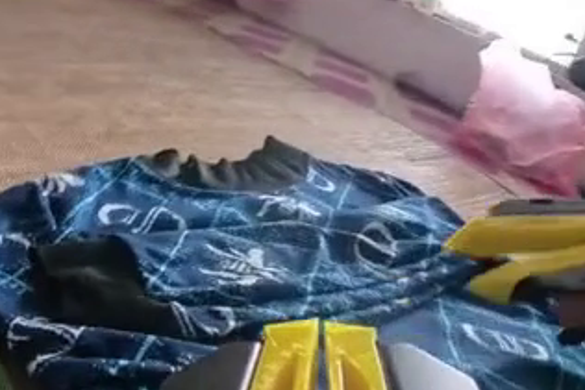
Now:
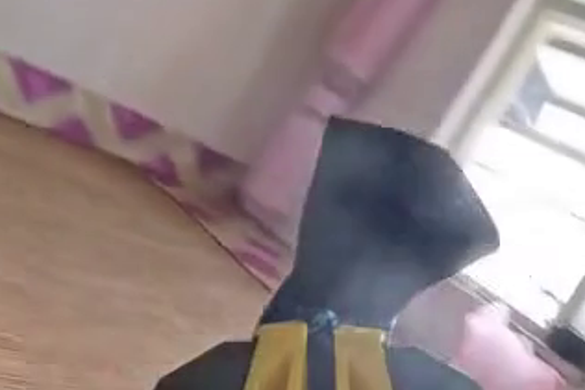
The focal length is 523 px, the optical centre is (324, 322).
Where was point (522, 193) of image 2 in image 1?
out of view
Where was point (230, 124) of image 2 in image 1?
out of view
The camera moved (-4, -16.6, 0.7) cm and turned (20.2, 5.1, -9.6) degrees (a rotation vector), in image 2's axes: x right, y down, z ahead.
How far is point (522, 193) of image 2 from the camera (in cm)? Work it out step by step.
Match in image 1: out of view, so can't triangulate
Estimated depth ≈ 217.1 cm
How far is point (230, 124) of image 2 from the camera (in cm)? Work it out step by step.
Match in image 1: out of view, so can't triangulate
Estimated depth ≈ 256.7 cm
